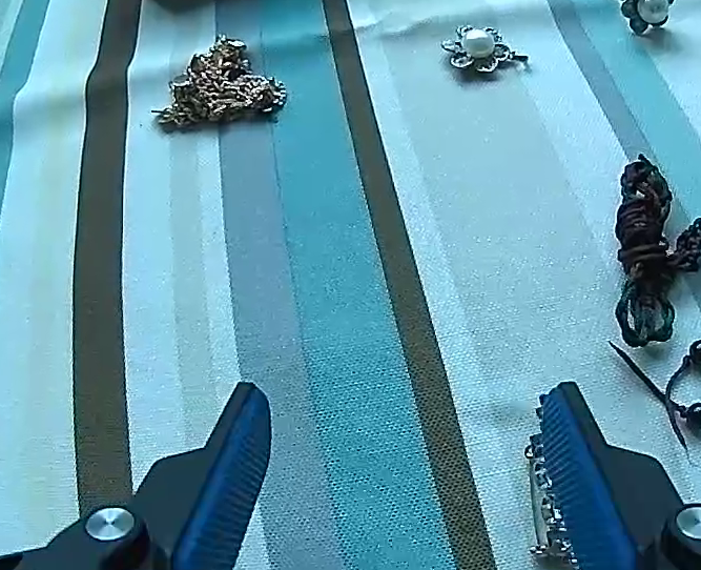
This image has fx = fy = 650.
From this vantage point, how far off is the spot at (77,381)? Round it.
About 0.17 m.
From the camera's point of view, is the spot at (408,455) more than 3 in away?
Yes.
